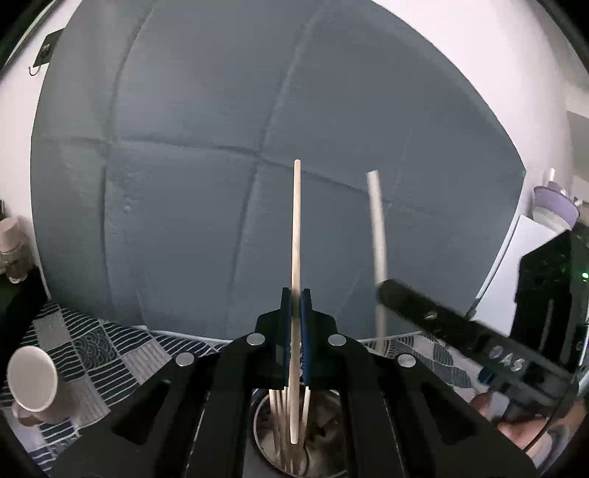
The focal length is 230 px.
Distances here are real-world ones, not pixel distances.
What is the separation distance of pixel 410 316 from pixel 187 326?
0.352m

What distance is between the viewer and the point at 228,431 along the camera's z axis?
0.040 meters

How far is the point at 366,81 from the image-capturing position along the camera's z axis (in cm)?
24.0

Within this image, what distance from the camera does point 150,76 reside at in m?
0.176

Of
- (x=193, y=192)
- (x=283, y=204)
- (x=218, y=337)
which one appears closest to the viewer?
(x=193, y=192)

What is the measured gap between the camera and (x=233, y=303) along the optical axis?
13.49 inches

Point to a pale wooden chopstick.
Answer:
(296, 235)

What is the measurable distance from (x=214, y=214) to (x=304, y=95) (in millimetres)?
185

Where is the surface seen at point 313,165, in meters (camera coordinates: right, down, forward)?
(0.026, -0.095, 0.276)

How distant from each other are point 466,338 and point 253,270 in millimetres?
280

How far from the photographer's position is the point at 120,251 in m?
0.258

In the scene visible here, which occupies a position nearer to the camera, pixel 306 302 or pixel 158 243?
pixel 306 302

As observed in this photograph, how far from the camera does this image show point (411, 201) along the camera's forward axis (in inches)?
13.29

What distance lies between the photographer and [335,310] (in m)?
0.403

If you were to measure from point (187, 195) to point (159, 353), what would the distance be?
265mm

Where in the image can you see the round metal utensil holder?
(265,437)

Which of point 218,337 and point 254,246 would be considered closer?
point 254,246

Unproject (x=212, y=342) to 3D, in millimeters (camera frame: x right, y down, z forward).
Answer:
(-147, 185, 366)

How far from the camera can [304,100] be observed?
9.36 inches
